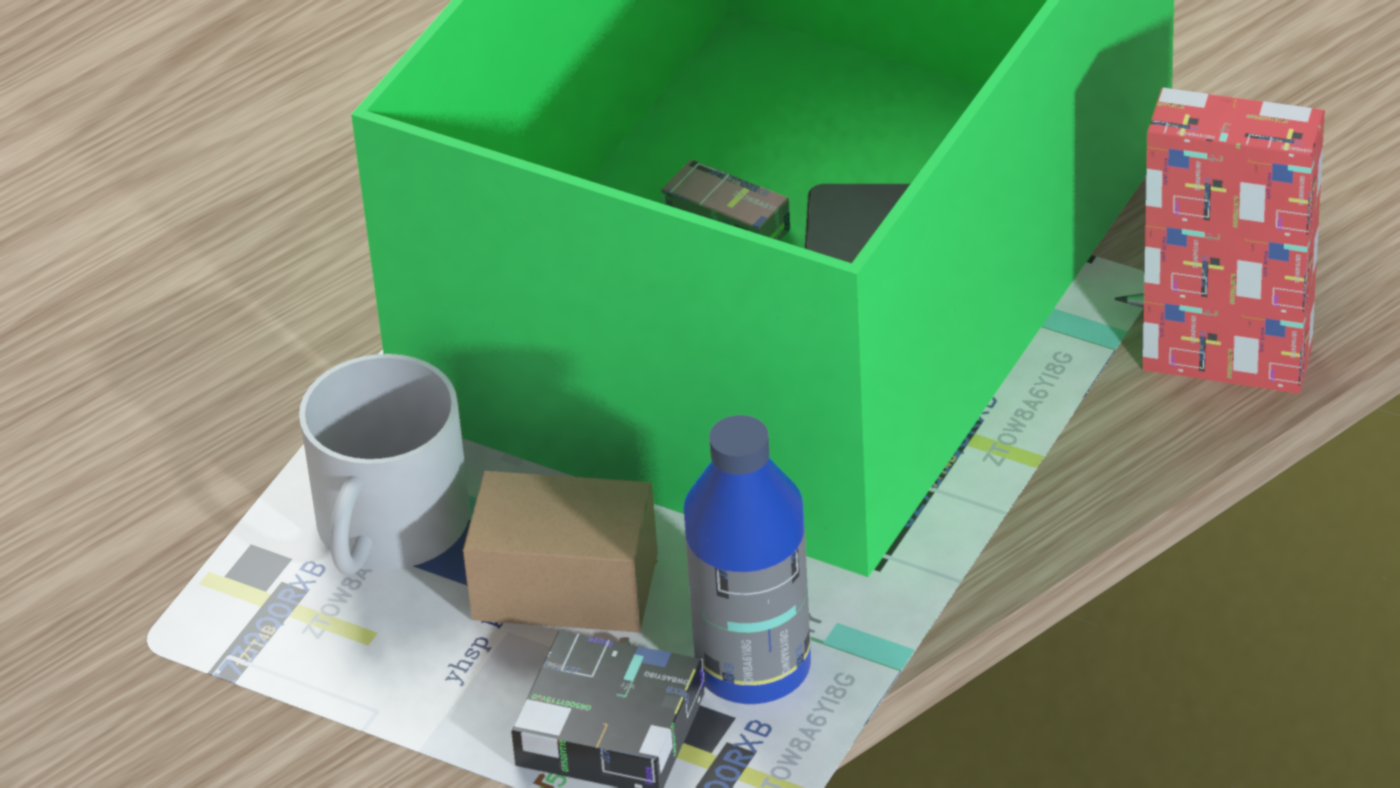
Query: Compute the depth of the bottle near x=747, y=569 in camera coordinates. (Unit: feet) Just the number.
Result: 7.7
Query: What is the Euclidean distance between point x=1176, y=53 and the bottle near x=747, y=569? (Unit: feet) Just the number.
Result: 1.9
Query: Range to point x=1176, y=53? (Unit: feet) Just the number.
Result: 9.1
